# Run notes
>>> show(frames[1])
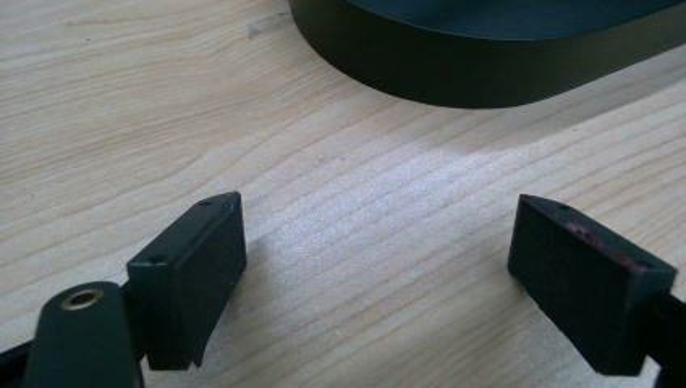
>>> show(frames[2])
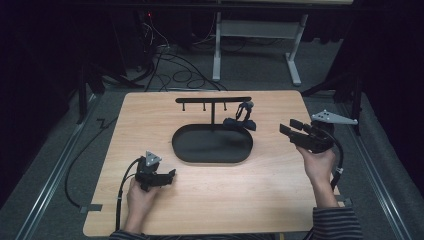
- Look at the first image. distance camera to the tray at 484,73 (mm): 122
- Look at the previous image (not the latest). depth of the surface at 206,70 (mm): 145
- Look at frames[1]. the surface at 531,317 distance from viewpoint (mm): 104
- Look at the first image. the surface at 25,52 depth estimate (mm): 149
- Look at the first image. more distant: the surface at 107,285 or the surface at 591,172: surface at 591,172
